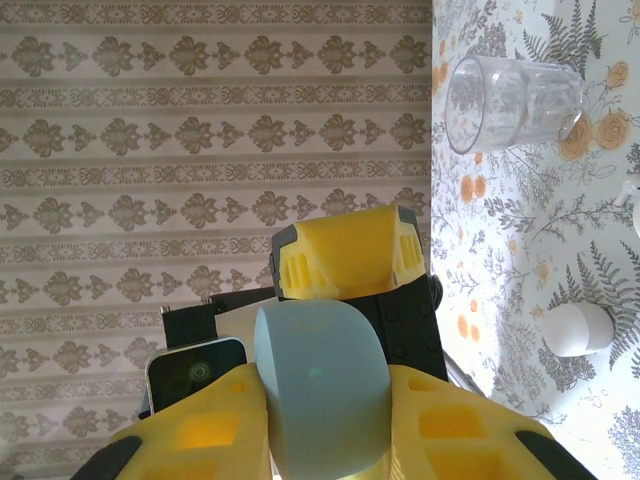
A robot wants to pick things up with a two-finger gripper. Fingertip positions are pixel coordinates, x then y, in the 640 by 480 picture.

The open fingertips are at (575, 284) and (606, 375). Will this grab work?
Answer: Yes

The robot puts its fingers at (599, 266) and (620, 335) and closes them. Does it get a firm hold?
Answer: No

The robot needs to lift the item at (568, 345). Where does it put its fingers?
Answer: [[572, 294], [599, 367]]

